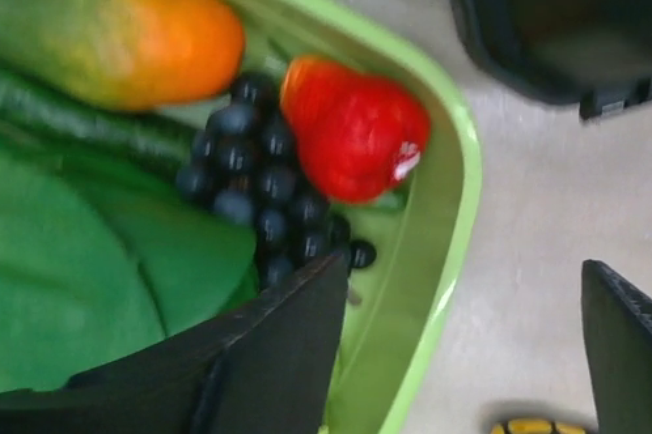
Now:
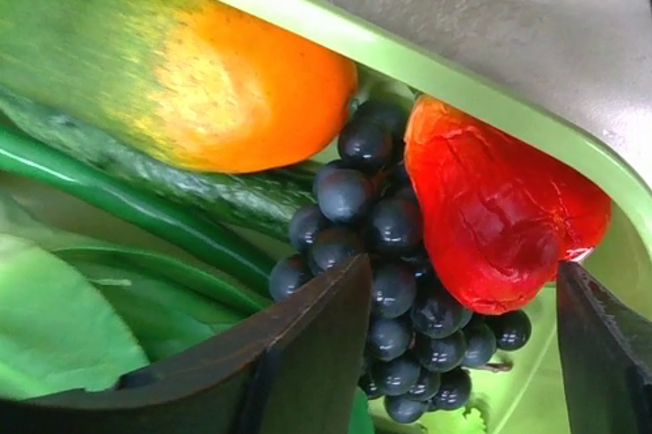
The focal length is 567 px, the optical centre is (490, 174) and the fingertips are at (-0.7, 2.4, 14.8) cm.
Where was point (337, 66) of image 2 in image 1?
[235, 26]
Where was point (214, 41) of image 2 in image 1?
out of view
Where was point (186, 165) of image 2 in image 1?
[108, 92]
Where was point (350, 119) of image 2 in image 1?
[240, 75]
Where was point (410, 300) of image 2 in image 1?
[289, 193]
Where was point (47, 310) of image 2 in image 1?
out of view
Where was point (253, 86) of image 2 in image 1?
[176, 29]
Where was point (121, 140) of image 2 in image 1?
[38, 78]
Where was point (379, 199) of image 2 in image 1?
[265, 122]
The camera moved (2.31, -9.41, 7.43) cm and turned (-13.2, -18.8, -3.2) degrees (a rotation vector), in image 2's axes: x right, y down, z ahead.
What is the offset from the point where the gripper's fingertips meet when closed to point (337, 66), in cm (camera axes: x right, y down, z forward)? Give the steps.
Match in image 1: (235, 26)
Lens distortion: small
With the camera's turn undone = (235, 26) rotated by (13.2, 18.8, 3.2) degrees = (436, -115)
Disparity in y = -115 - 66 = -181 px
Pixels from centre = -115 - 174 = -289 px
Depth = (focal length × move down - pixels from centre × move ahead) / disparity = (567 × (-9.41) - (-289) × 7.43) / (-181) = (-5335.47 - (-2147.27)) / (-181) = -3188.2 / (-181) = 17.6 cm
Right of the camera = (x - centre x) × depth / focal length = (337 - 490) × 17.6 / 567 = -4.7 cm
Down from the camera = (y - centre y) × depth / focal length = (66 - 174) × 17.6 / 567 = -3.4 cm
From the fingertips = (right, down, depth) - fingertips = (-4.7, -3.4, 17.6) - (-0.7, 2.4, 14.8) = (-4.0, -5.8, 2.8) cm
If I closed now, would that point be between the fingertips? no
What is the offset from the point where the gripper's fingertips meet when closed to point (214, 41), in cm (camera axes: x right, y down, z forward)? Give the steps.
Match in image 1: out of view, so can't triangulate
Depth ≈ 16.1 cm
Right of the camera = (x - centre x) × depth / focal length = (214 - 490) × 16.1 / 567 = -7.8 cm
Down from the camera = (y - centre y) × depth / focal length = (41 - 174) × 16.1 / 567 = -3.8 cm
From the fingertips = (right, down, depth) - fingertips = (-7.8, -3.8, 16.1) - (-0.7, 2.4, 14.8) = (-7.1, -6.2, 1.3) cm
If I closed now, would that point be between the fingertips? no
